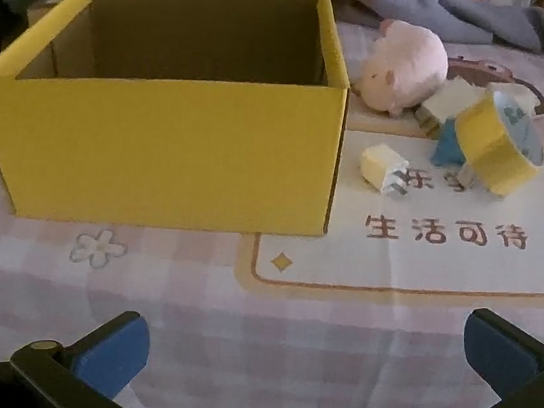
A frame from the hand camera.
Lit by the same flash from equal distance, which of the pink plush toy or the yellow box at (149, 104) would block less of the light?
the pink plush toy
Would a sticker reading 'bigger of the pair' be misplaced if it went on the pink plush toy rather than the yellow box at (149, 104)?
yes
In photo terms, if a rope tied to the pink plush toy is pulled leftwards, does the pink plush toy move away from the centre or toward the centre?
toward the centre
